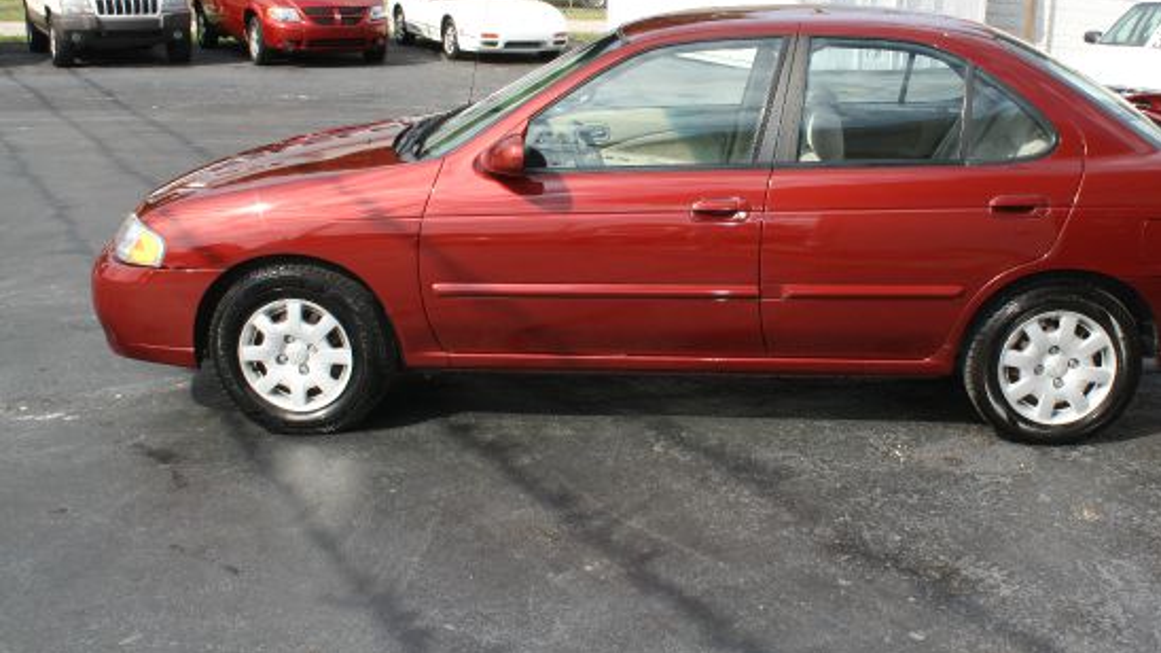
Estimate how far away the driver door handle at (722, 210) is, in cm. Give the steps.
Edges: (690, 211), (747, 209)
Actual size ≈ 20.4 cm
Size in pixels = √((747 - 690)² + (211 - 209)²) = 57 px
Focal length ≈ 1430 px
Depth = focal length × actual size / size in pixels = 1430 × 20.4 / 57 = 511.8 cm
